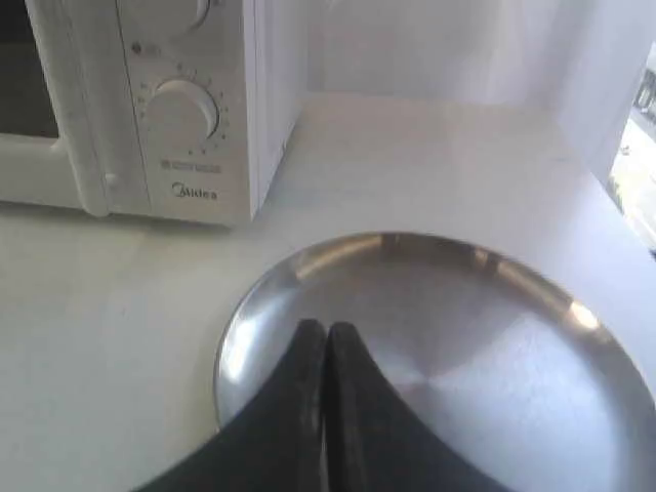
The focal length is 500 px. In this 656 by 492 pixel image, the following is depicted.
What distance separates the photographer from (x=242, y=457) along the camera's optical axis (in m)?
0.07

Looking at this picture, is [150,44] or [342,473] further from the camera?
[150,44]

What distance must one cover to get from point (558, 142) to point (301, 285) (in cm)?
42.2

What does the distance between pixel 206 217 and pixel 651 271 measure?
0.36m

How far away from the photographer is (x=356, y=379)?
0.293 ft

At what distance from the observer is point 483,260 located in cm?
38.2

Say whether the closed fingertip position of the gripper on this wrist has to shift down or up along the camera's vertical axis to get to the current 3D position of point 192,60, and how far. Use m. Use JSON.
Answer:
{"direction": "up", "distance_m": 0.136}

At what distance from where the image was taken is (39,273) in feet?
1.23

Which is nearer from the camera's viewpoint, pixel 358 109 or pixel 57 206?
pixel 57 206

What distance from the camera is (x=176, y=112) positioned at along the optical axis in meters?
0.33

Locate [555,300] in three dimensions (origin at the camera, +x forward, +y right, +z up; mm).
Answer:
(352, 158, -53)

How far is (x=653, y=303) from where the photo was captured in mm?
379

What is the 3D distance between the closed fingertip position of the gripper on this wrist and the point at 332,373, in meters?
0.03

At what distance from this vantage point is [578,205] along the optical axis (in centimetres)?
49.5

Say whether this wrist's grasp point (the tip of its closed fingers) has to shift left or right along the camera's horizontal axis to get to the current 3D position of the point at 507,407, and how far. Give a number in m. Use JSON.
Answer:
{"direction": "right", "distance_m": 0.104}

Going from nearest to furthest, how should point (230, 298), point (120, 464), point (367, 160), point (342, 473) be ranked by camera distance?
point (342, 473), point (120, 464), point (230, 298), point (367, 160)

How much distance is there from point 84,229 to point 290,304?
0.661ft

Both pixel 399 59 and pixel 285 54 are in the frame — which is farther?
pixel 399 59

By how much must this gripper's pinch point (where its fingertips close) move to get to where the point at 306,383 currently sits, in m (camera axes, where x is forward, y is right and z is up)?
(-0.033, -0.003, 0.004)

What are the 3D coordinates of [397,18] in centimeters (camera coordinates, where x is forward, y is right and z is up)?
(66.9, 9.3, 27.1)

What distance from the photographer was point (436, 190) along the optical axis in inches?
19.93

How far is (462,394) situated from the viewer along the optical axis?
0.973 feet

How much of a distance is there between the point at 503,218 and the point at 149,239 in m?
0.31

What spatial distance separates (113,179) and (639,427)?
36.8 centimetres

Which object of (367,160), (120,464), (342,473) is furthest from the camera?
(367,160)

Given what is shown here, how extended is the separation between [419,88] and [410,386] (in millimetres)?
514

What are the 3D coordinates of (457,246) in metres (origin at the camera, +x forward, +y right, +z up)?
(0.392, 0.102, -0.017)
